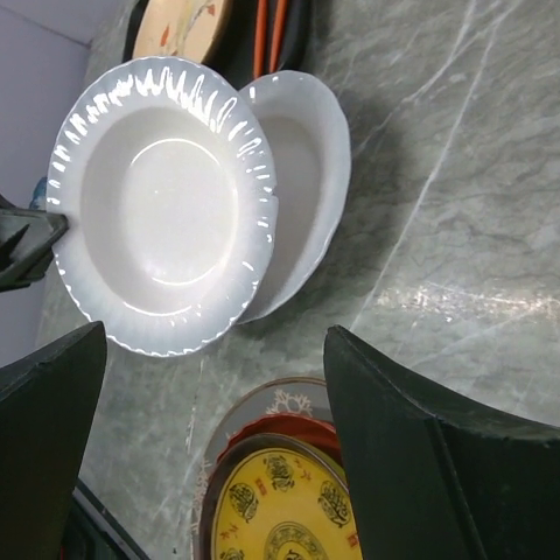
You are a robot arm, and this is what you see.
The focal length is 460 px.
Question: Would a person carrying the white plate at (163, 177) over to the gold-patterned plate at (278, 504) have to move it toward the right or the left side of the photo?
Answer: Right.

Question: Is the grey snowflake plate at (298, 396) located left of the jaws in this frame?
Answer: No.

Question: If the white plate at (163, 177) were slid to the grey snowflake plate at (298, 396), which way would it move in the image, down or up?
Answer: Down.

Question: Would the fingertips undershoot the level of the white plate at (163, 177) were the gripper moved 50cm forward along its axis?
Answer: No.

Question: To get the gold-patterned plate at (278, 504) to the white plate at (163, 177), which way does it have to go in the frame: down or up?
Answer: Up.

